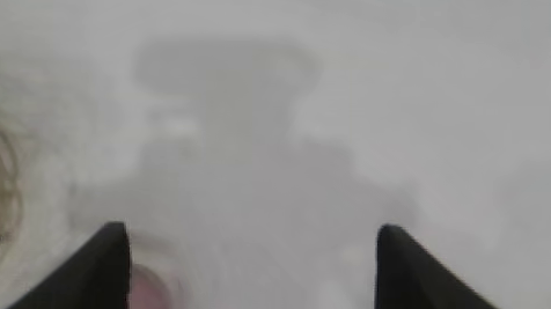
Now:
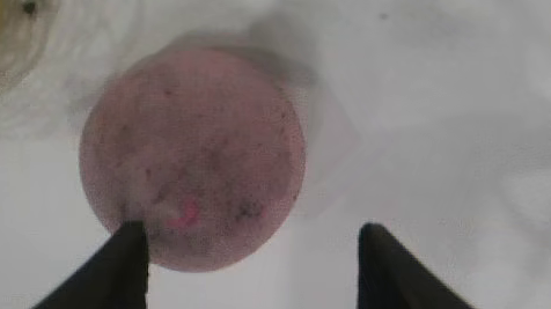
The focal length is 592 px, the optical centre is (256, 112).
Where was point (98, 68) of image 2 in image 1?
[36, 281]
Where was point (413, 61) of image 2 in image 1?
[243, 280]
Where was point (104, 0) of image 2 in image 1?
[48, 235]
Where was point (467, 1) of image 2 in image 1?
[272, 245]
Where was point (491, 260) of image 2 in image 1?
out of view
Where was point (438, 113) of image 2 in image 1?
out of view
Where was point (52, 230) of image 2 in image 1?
out of view
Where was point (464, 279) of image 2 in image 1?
out of view
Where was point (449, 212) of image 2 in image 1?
out of view
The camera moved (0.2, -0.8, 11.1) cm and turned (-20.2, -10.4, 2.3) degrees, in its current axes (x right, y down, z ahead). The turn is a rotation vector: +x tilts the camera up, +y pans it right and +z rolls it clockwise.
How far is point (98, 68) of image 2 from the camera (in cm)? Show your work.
Same point in image 1: (36, 281)
Lens distortion: small
Corrected for the turn = (36, 281) rotated by (20.2, 10.4, -2.3) degrees = (161, 70)
Shift in x = 161 - 98 = 63 px
Pixels from centre = 161 - 256 = -95 px
Depth = (focal length · move right - pixels from centre · move ahead) / shift = (592 · 0.2 - (-95) · 11.1) / 63 = (118.4 - (-1054.5)) / 63 = 1172.9 / 63 = 18.6 cm
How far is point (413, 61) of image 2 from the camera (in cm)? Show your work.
Same point in image 1: (243, 280)
Lens distortion: small
Corrected for the turn = (243, 280) rotated by (20.2, 10.4, -2.3) degrees = (353, 65)
Shift in x = 353 - 413 = -60 px
Pixels from centre = 353 - 256 = 97 px
Depth = (focal length · move right - pixels from centre · move ahead) / shift = (592 · 0.2 - 97 · 11.1) / (-60) = (118.4 - 1076.7) / (-60) = -958.3 / (-60) = 16.0 cm
